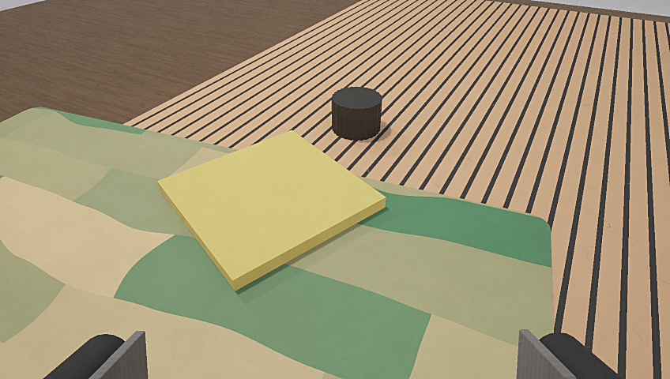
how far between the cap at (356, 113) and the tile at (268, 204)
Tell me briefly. Roughly 4 inches in a straight line.
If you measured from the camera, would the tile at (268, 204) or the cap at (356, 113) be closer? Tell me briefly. The tile is nearer.
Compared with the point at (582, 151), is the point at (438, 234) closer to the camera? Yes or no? yes
